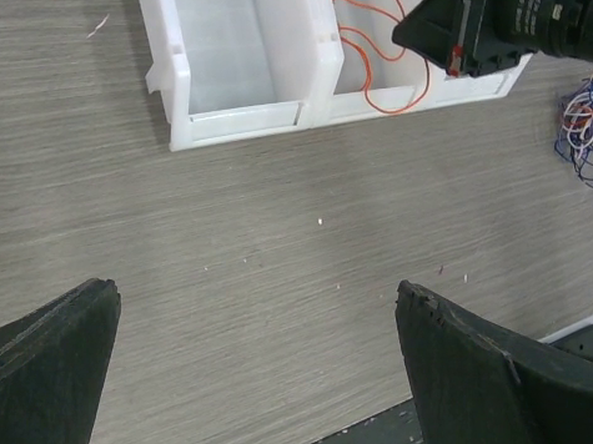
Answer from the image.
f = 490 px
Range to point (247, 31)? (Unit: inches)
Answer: 16.5 inches
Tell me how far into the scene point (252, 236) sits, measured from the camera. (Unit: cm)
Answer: 41.4 centimeters
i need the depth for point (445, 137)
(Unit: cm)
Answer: 52.3 centimeters
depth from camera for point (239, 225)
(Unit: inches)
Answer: 16.1 inches
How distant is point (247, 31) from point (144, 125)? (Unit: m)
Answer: 0.124 meters
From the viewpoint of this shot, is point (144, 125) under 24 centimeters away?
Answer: no
